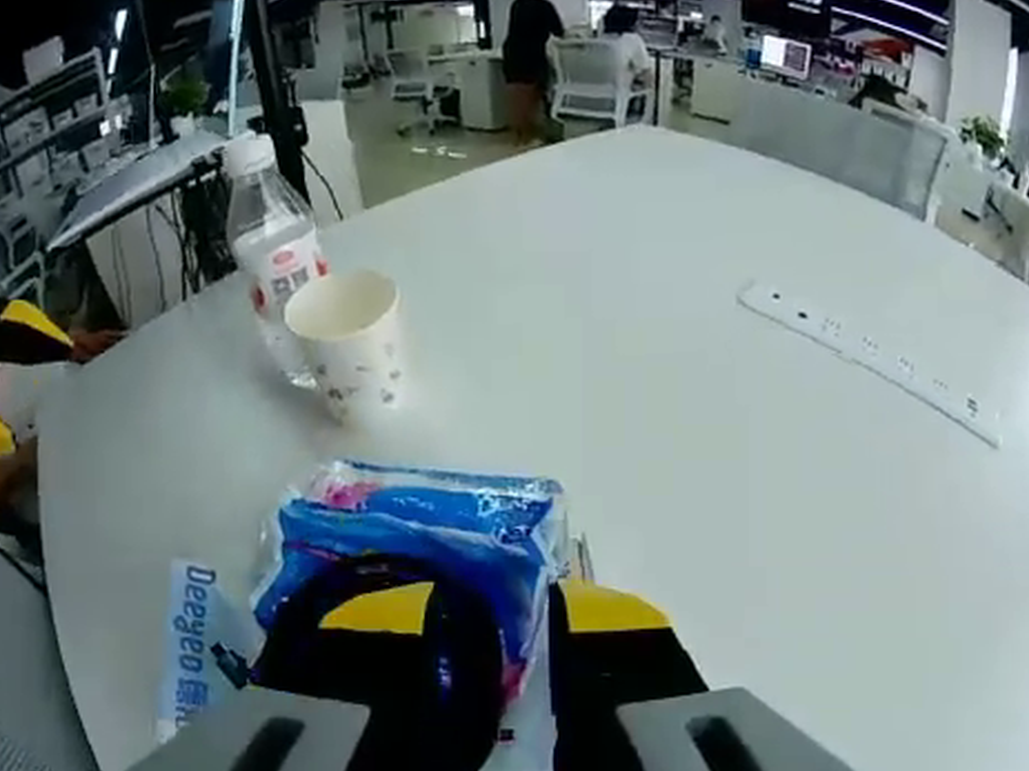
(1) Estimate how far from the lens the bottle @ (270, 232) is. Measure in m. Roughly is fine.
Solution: 0.25 metres
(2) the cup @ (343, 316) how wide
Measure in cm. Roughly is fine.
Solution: 5 centimetres
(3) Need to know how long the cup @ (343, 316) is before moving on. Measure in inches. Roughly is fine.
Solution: 4 inches
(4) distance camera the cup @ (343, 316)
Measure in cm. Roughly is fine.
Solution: 28 centimetres
